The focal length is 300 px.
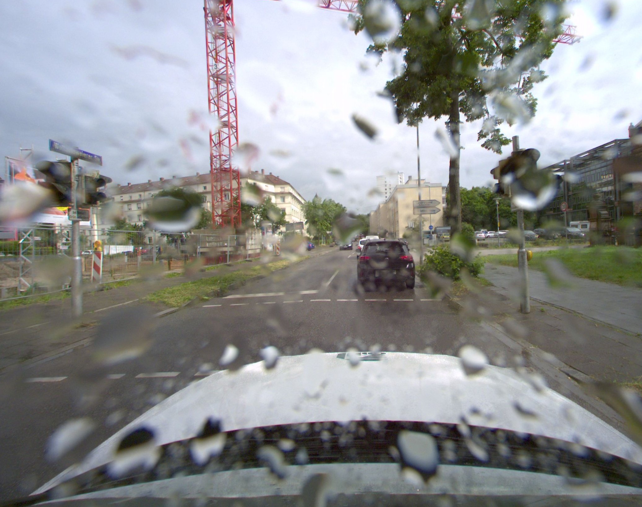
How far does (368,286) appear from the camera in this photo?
8.71 meters

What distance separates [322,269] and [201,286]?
21.9 feet

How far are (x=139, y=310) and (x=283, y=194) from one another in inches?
2860

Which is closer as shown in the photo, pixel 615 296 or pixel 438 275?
pixel 615 296

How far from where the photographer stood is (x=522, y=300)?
521 cm

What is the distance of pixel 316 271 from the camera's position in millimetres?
14876

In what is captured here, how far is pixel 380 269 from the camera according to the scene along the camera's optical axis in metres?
8.65

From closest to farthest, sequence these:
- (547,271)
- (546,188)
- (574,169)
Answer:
(546,188) → (547,271) → (574,169)

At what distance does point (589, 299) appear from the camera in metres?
5.36

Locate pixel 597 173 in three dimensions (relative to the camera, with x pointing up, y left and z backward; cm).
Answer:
(1525, -5370, -5129)

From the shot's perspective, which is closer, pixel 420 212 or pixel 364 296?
pixel 364 296

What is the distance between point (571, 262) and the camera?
34.0 feet

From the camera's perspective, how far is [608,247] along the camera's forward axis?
1500cm

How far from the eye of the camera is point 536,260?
1199 centimetres

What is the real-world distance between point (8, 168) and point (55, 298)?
4.83 metres

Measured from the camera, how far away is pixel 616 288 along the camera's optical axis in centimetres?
607

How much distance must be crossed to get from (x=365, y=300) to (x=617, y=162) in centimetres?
6691

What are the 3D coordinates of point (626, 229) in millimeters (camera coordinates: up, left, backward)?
(1309, -17680, -15274)

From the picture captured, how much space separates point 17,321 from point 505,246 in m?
31.1

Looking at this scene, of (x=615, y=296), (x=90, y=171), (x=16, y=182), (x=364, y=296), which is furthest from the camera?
(x=16, y=182)

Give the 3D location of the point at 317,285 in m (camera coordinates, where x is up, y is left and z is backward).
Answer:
(-1.08, 0.06, -10.35)

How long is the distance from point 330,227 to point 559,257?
54.1 metres

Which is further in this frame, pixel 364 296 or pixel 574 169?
pixel 574 169
